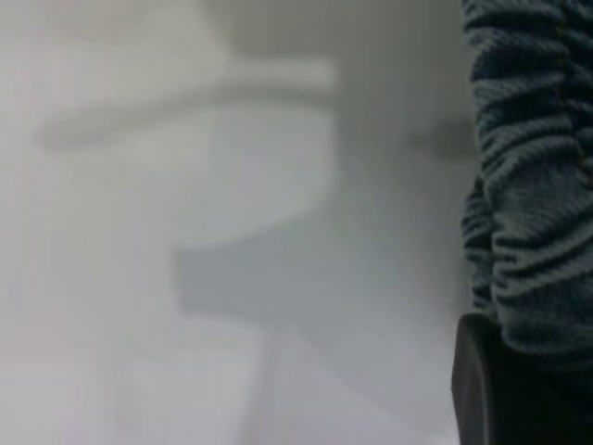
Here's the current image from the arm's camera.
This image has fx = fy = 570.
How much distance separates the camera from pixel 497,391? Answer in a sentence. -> Pixel 497,391 appears at a camera distance of 9.6 centimeters.
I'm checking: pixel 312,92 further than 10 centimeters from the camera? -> yes
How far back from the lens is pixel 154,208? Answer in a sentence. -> The z-distance from the camera to pixel 154,208 is 15.3 centimeters.
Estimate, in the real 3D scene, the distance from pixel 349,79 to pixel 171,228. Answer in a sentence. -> From pixel 349,79 to pixel 171,228 it is 6.2 centimeters.
